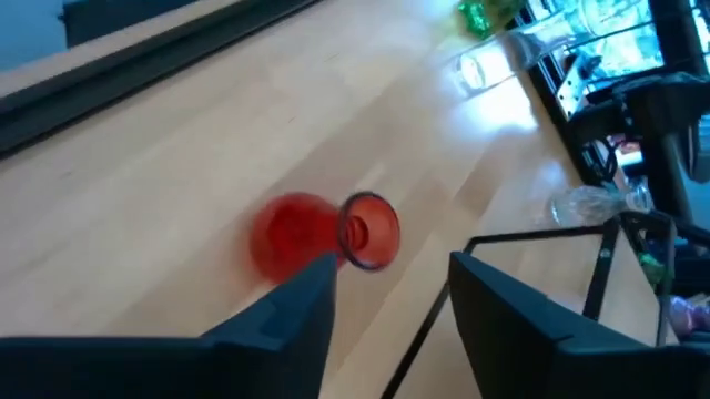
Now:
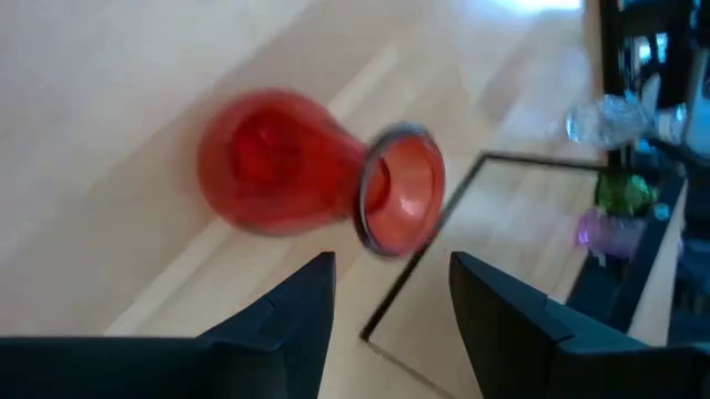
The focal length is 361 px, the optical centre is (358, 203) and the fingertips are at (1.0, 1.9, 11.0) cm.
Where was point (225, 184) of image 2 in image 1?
[267, 254]
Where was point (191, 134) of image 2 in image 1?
[242, 230]
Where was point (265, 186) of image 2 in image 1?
[290, 251]
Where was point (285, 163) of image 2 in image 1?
[300, 234]
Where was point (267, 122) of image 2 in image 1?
[288, 213]
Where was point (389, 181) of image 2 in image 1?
[367, 232]
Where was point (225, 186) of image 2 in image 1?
[267, 255]
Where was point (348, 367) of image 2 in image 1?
out of view
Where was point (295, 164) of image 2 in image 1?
[306, 233]
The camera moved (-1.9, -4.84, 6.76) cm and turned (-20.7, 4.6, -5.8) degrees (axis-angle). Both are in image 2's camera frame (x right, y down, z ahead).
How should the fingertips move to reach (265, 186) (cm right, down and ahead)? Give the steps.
Match in image 1: (290, 251)
Lens distortion: small
Without the rotation = (290, 251) rotated by (20.7, -4.6, 5.8) degrees = (259, 110)
Shift in y = 110 - 186 = -76 px
Pixels from centre = 110 - 203 = -93 px
Depth = (focal length × move down - pixels from centre × move ahead) / shift = (361 × (-4.84) - (-93) × 6.76) / (-76) = (-1747.24 - (-628.68)) / (-76) = -1118.56 / (-76) = 14.7 cm
Right of the camera = (x - centre x) × depth / focal length = (265 - 358) × 14.7 / 361 = -3.8 cm
Down from the camera = (y - centre y) × depth / focal length = (186 - 203) × 14.7 / 361 = -0.7 cm
From the fingertips = (right, down, depth) - fingertips = (-3.8, -0.7, 14.7) - (1.0, 1.9, 11.0) = (-4.8, -2.6, 3.7) cm
Between the fingers? no
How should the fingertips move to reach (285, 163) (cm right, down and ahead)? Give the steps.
Match in image 1: (300, 234)
Lens distortion: small
Without the rotation = (300, 234) rotated by (20.7, -4.6, 5.8) degrees = (271, 92)
Shift in y = 92 - 163 = -71 px
Pixels from centre = 92 - 203 = -111 px
Depth = (focal length × move down - pixels from centre × move ahead) / shift = (361 × (-4.84) - (-111) × 6.76) / (-71) = (-1747.24 - (-750.36)) / (-71) = -996.88 / (-71) = 14.0 cm
Right of the camera = (x - centre x) × depth / focal length = (285 - 358) × 14.0 / 361 = -2.8 cm
Down from the camera = (y - centre y) × depth / focal length = (163 - 203) × 14.0 / 361 = -1.6 cm
From the fingertips = (right, down, depth) - fingertips = (-2.8, -1.6, 14.0) - (1.0, 1.9, 11.0) = (-3.8, -3.5, 3.0) cm
Between the fingers? no
